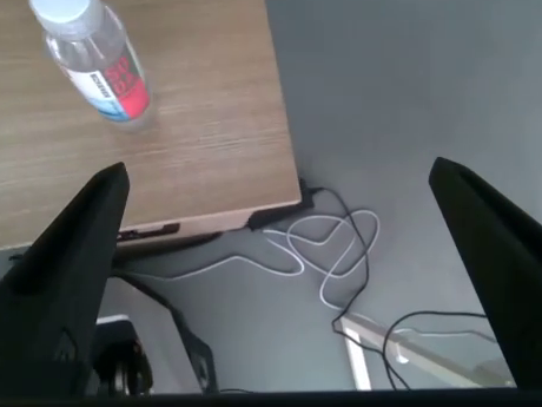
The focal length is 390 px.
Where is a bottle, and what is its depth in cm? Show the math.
Location: (92, 53)
Endpoints: (56, 63), (126, 34)
Span in the image = √((126 - 56)² + (63 - 34)²) = 76 px
True span ≈ 5.4 cm
Depth = focal length · true span / span in the image = 390 · 5.4 / 76 = 27.7 cm
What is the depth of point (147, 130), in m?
0.433
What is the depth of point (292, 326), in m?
1.163
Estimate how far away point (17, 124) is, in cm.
42.0
